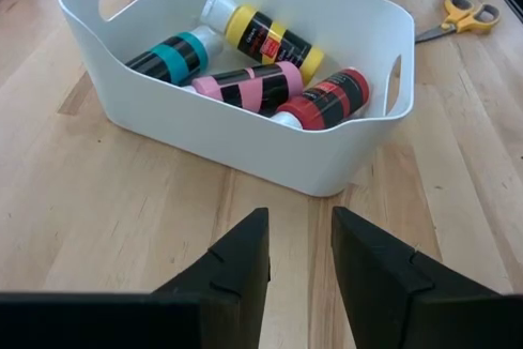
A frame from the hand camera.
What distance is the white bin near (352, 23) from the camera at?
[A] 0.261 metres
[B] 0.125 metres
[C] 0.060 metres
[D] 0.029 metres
[A] 0.261 metres

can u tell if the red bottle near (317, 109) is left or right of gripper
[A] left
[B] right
[B] right

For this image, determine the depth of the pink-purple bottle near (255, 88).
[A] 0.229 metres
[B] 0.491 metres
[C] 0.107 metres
[A] 0.229 metres

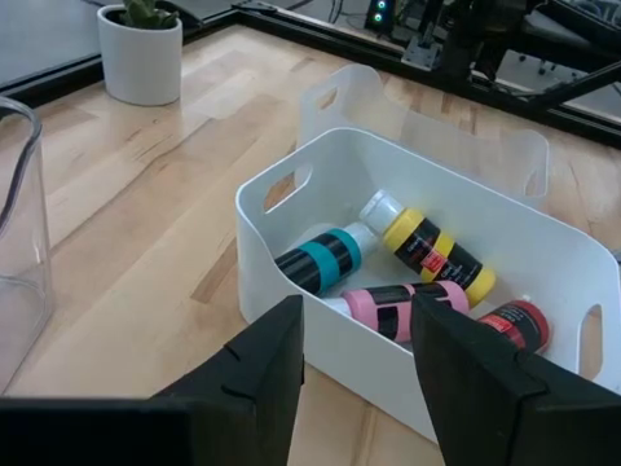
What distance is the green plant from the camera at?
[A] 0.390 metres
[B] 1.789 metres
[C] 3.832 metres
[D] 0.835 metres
[A] 0.390 metres

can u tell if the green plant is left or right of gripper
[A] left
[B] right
[A] left

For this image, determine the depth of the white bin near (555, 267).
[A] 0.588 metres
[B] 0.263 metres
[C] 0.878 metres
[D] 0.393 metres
[B] 0.263 metres

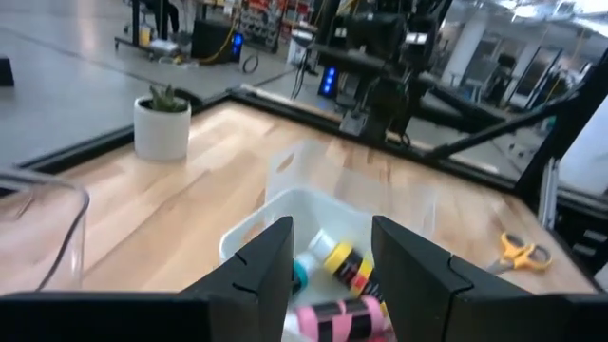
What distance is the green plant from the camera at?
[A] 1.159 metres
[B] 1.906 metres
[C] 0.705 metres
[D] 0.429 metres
[D] 0.429 metres

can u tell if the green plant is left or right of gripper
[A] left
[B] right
[A] left

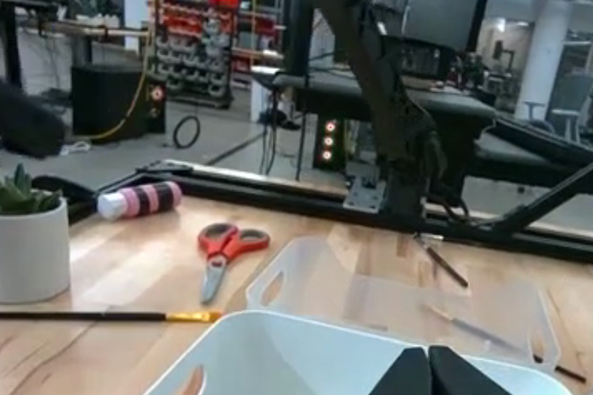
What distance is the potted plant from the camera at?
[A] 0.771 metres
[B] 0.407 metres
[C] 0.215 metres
[B] 0.407 metres

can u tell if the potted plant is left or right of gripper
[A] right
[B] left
[B] left

